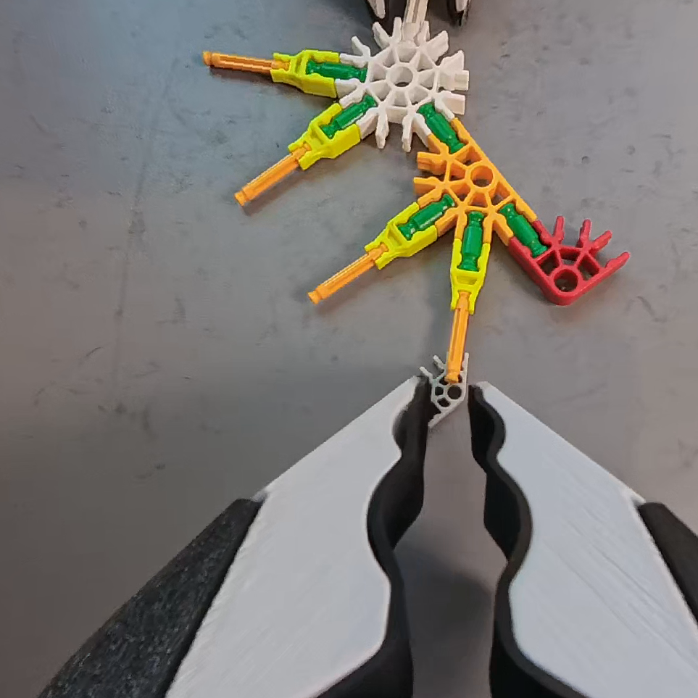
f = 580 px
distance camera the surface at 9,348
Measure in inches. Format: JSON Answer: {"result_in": 7}
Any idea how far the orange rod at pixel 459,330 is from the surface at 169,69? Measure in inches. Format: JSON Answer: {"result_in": 5}
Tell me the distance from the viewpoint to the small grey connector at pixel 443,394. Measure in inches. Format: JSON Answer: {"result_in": 6}
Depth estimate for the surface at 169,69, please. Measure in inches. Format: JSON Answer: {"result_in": 8}
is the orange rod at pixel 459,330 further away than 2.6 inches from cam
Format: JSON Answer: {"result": true}
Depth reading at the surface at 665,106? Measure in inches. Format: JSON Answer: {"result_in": 7}
